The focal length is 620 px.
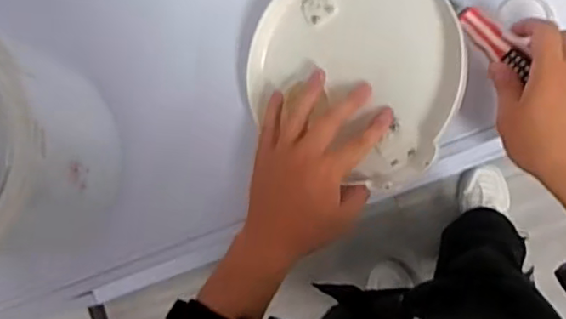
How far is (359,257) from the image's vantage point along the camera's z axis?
1.591 meters

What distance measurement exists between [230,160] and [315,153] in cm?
23.7

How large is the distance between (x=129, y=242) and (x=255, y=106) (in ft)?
0.751

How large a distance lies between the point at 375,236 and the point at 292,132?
1.076 m

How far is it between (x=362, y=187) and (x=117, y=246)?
309 millimetres

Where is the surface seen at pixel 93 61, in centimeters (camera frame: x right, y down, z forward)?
(-19.1, -9.9, 65.1)

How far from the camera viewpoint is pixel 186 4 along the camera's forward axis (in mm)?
691

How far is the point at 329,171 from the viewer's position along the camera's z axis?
0.529 m

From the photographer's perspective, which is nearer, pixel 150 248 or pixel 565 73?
pixel 565 73

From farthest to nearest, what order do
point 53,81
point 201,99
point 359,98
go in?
point 201,99
point 53,81
point 359,98

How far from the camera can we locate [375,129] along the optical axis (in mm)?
546

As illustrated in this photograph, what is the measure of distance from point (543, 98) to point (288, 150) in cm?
21.6

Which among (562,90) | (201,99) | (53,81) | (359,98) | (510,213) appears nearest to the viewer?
(562,90)

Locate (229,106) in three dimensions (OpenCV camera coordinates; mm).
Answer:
(-61, -62, 743)

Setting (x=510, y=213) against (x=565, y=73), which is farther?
(x=510, y=213)

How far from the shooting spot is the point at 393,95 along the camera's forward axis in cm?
56.7

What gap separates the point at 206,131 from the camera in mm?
738

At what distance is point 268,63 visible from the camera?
61.9cm

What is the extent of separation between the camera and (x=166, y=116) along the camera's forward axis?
70.8 centimetres

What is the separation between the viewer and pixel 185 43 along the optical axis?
69.9 centimetres

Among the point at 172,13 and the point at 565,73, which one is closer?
the point at 565,73

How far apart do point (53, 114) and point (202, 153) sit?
175mm

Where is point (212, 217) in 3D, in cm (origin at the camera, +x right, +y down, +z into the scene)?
(-8.4, 7.1, 76.3)
